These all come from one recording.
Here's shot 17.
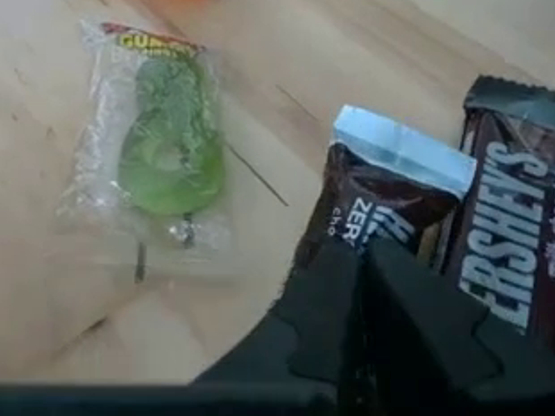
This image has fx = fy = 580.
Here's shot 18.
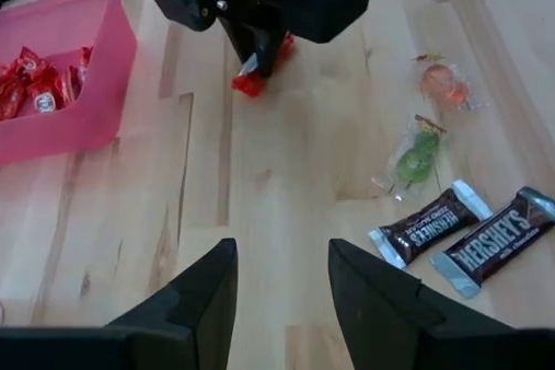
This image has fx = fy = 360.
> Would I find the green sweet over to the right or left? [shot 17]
left
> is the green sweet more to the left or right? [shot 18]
right
